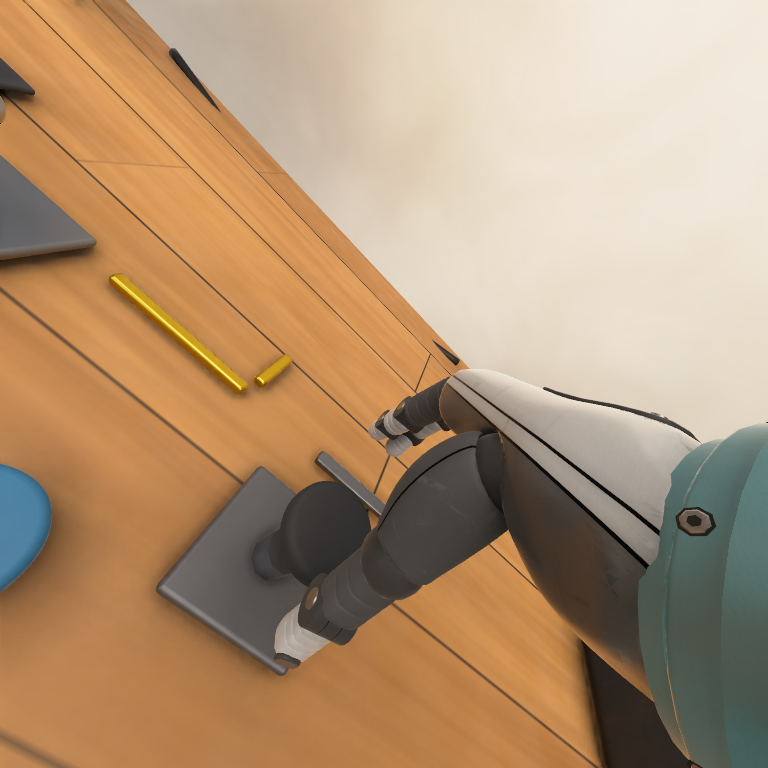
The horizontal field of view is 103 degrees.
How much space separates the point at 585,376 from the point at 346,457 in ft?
2.416

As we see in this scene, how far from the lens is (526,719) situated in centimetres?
28.2

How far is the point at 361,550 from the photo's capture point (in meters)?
0.100

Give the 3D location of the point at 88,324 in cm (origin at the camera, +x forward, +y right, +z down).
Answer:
(21.3, -20.6, -4.1)

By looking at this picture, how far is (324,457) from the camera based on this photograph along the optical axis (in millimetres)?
276

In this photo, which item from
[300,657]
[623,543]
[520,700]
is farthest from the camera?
[520,700]

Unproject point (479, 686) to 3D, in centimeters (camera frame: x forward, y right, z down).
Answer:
(26.8, 8.3, 26.4)

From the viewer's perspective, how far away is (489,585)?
34.2cm

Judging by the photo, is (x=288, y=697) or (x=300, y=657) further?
(x=288, y=697)

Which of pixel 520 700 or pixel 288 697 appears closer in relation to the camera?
pixel 288 697

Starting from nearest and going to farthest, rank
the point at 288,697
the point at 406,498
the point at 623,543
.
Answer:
the point at 623,543, the point at 406,498, the point at 288,697

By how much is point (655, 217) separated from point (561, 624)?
720mm

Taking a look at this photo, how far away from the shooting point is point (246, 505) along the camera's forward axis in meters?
0.207

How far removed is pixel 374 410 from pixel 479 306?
0.526m

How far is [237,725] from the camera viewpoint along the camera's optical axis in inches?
6.34

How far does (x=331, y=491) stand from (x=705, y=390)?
0.954m

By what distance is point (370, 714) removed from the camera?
0.203 m

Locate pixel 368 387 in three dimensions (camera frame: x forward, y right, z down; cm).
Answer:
(38.5, -1.9, 0.4)

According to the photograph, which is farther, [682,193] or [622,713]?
[682,193]

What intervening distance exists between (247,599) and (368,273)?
1.659 feet

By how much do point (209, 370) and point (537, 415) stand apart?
0.837ft

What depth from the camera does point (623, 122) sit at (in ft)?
1.760

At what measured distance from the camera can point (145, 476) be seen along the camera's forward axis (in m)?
0.190
